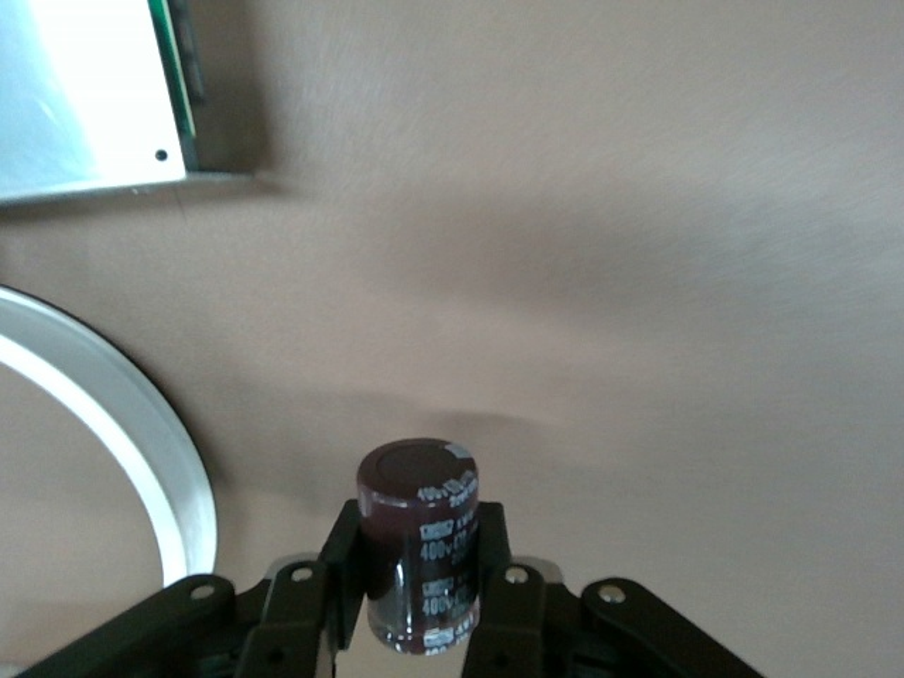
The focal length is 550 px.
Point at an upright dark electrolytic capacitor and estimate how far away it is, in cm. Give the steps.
Pixel: (418, 496)
Endpoints: (368, 547), (475, 546)
Apparent size = sqrt((475 - 368)^2 + (547 - 546)^2) = 107 px
True size ≈ 2.6 cm
Distance from the camera = focal length * true size / apparent size = 550 * 2.6 / 107 = 13.4 cm
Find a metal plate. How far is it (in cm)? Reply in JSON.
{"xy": [79, 92], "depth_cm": 11.7}
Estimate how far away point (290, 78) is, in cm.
14.9
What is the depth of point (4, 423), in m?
0.184
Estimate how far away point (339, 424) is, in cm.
18.1
